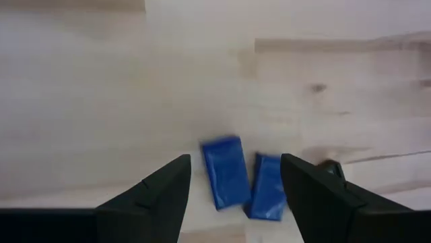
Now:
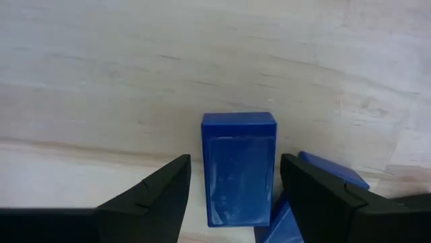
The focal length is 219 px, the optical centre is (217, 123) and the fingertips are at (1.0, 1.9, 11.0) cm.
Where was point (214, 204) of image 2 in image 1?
[218, 193]
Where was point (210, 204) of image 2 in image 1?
[215, 193]
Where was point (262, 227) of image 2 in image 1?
[247, 203]
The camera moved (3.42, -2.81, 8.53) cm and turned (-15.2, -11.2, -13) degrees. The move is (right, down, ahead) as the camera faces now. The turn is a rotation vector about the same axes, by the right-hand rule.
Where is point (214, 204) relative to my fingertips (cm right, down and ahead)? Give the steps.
Same point in image 1: (218, 193)
Lens distortion: small
Corrected for the turn = (218, 193) rotated by (15.2, 11.2, 13) degrees = (251, 137)
Parallax in y = 137 - 204 = -67 px
Pixels from centre = 137 - 123 = 14 px
Depth = (focal length * move down - pixels from centre * move ahead) / parallax = (219 * (-2.81) - 14 * 8.53) / (-67) = (-615.39 - 119.42) / (-67) = -734.81 / (-67) = 11.0 cm
Right of the camera = (x - centre x) * depth / focal length = (214 - 217) * 11.0 / 219 = -0.2 cm
Down from the camera = (y - centre y) * depth / focal length = (204 - 123) * 11.0 / 219 = 4.1 cm
Offset = (right, down, depth) - fingertips = (-0.2, 4.1, 11.0) - (1.0, 1.9, 11.0) = (-1.2, 2.2, 0.0) cm
Would closing now pinch that exact spot? no
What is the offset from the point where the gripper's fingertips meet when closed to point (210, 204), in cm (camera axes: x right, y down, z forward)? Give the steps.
Same point in image 1: (215, 193)
Lens distortion: small
Corrected for the turn = (215, 193) rotated by (15.2, 11.2, 13) degrees = (248, 136)
Parallax in y = 136 - 204 = -68 px
Pixels from centre = 136 - 123 = 13 px
Depth = (focal length * move down - pixels from centre * move ahead) / parallax = (219 * (-2.81) - 13 * 8.53) / (-68) = (-615.39 - 110.89) / (-68) = -726.28 / (-68) = 10.7 cm
Right of the camera = (x - centre x) * depth / focal length = (210 - 217) * 10.7 / 219 = -0.3 cm
Down from the camera = (y - centre y) * depth / focal length = (204 - 123) * 10.7 / 219 = 4.0 cm
Offset = (right, down, depth) - fingertips = (-0.3, 4.0, 10.7) - (1.0, 1.9, 11.0) = (-1.3, 2.1, -0.3) cm
Would closing now pinch that exact spot? no
